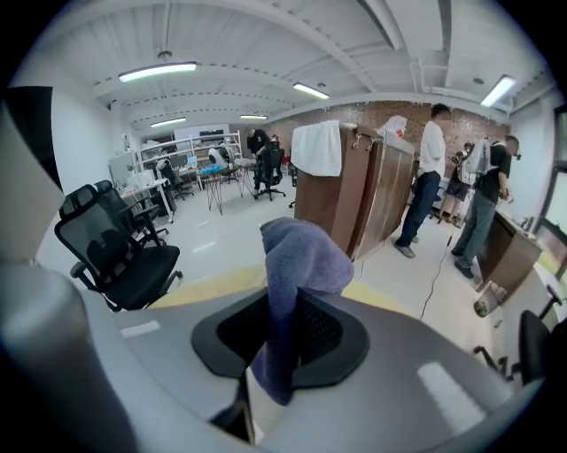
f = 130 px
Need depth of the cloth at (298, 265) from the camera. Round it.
Maybe 10 cm.
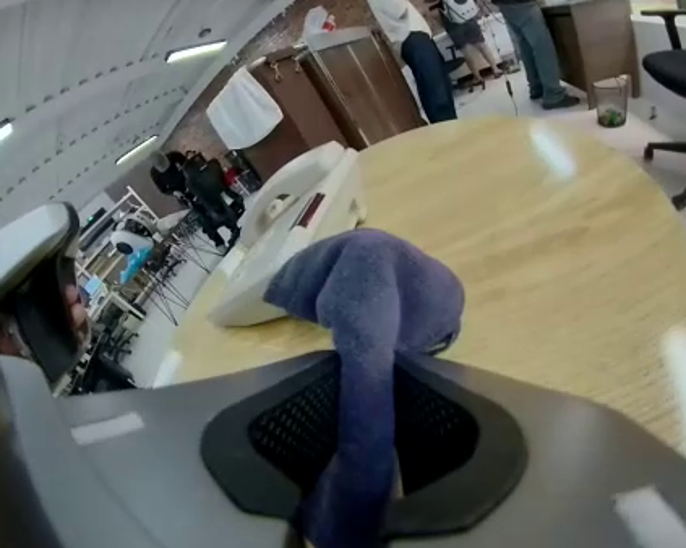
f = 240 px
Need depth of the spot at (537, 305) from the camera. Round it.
Maybe 10 cm.
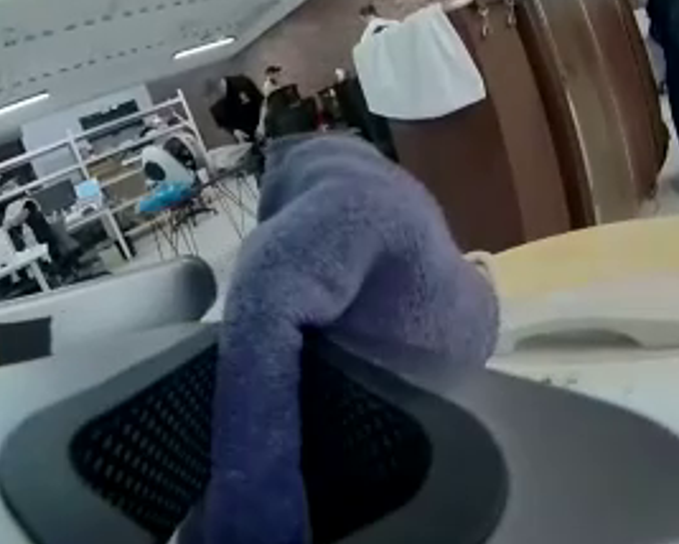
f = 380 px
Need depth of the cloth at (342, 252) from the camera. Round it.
Maybe 10 cm.
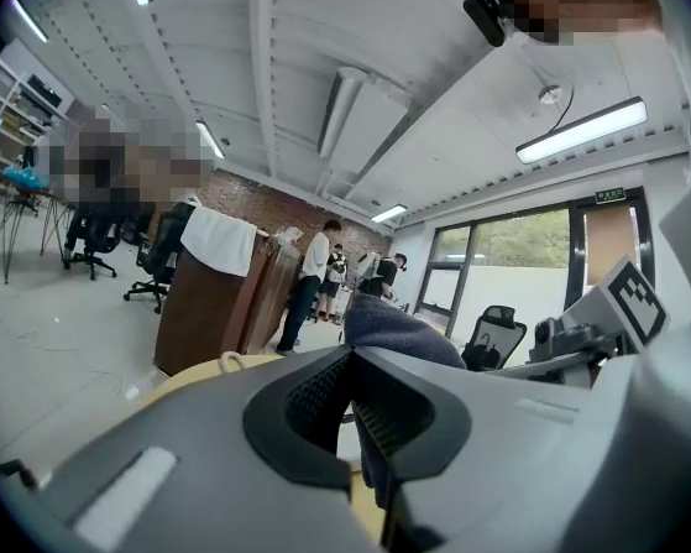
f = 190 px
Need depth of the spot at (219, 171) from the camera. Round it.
Maybe 347 cm.
